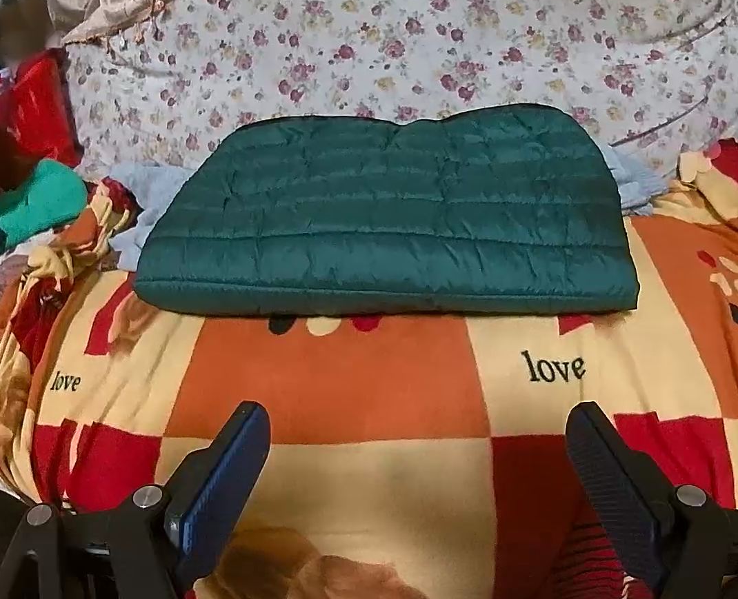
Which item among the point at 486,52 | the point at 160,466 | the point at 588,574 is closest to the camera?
the point at 588,574

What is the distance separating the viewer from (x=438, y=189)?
1.190ft

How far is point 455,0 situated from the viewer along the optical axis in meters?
0.517

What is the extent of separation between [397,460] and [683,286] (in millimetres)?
327

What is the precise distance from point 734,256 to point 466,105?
1.412 feet

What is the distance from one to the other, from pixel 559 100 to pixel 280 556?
64.4cm

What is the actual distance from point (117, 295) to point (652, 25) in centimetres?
89.6

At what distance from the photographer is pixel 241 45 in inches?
23.84

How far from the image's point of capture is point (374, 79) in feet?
1.888

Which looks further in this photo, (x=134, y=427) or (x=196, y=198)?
(x=196, y=198)

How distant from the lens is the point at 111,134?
0.675m

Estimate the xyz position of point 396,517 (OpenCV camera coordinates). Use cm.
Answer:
(1.5, 14.2, 25.1)

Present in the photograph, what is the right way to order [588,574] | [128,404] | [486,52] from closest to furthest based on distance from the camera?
[588,574] < [128,404] < [486,52]

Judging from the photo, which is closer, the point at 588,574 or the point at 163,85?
the point at 588,574

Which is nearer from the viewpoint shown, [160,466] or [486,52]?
[160,466]

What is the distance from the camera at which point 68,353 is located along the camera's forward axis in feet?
1.326

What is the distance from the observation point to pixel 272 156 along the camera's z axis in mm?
458

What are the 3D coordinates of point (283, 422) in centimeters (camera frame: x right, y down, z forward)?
(-6.6, 9.3, 31.0)

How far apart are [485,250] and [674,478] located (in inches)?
8.78

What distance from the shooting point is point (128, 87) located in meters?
0.661

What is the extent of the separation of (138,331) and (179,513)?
387 millimetres

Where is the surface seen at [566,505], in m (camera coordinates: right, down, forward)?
(0.124, 0.135, 0.230)

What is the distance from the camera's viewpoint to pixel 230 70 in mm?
627
